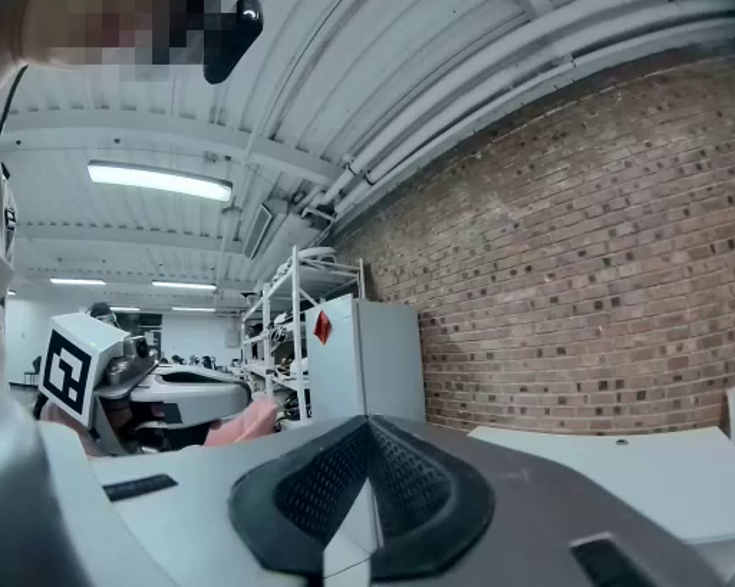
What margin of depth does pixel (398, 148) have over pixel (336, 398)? Pixel (398, 148) sits 0.27 meters further back.
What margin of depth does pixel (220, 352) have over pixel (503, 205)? Pixel (220, 352) sits 3.73 meters further back.
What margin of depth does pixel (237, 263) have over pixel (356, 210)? Pixel (237, 263) sits 1.58 meters further back.
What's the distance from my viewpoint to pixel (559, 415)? Around 0.72 meters.
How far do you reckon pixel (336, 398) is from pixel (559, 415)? They're about 1.13 meters apart.
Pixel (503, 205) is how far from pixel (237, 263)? Roughly 4.17 meters in a straight line.
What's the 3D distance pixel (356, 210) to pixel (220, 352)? It comes to 5.05 meters.
